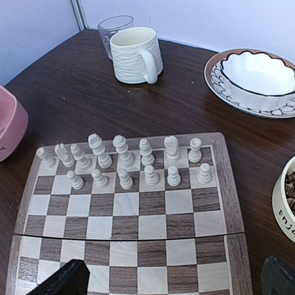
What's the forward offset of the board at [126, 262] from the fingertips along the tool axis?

87 mm in the pointing direction.

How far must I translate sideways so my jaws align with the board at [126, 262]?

Just about 50 mm to the left.

